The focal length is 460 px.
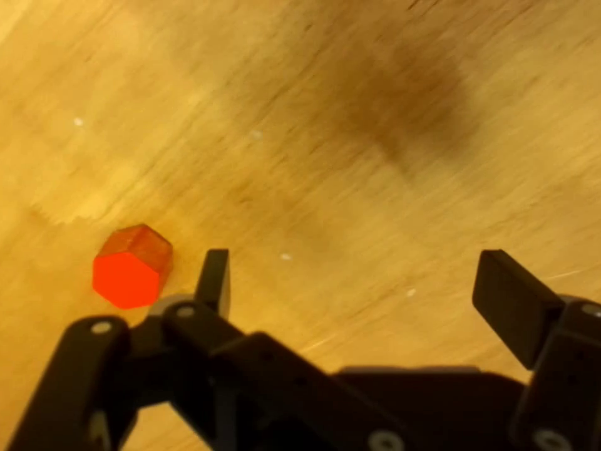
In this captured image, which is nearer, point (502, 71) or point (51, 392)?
point (51, 392)

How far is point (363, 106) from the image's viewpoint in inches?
8.71

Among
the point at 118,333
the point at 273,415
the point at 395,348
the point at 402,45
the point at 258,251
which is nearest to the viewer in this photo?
the point at 273,415

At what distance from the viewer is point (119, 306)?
244 mm

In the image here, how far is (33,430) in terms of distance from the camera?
75 mm

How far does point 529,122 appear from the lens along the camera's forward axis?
225 mm

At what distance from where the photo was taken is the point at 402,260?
0.862 feet

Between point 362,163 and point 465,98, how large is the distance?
0.182 ft

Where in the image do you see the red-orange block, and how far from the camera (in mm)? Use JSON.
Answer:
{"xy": [132, 269], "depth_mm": 232}

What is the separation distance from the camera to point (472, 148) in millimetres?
231

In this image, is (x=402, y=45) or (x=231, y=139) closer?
(x=402, y=45)

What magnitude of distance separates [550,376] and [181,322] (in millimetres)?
77

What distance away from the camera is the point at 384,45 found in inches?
8.19

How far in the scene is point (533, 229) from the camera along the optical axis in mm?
253

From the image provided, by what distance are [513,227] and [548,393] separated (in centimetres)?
18.6

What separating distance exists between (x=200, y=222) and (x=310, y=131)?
0.079 metres

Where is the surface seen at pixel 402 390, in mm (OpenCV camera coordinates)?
(20, 32, 91)

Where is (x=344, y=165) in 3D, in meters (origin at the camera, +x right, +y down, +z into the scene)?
(0.022, -0.030, 0.236)
